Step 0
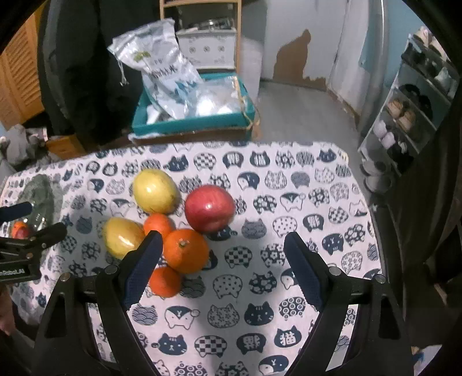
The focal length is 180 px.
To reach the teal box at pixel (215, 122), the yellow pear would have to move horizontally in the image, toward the right.
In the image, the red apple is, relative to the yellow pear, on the right.
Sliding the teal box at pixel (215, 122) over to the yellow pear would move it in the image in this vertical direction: down.
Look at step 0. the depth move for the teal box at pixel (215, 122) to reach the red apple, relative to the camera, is closer
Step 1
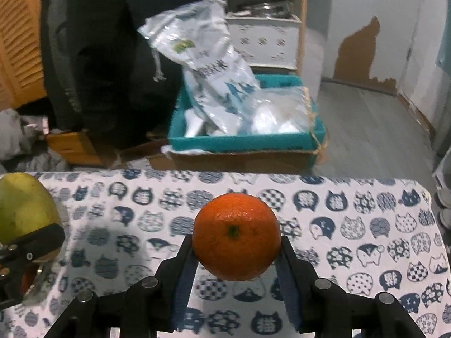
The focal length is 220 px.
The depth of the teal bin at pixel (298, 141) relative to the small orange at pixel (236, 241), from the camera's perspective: farther.
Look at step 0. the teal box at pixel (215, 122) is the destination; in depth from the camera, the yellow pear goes farther
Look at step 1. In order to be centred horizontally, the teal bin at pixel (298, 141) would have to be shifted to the left.
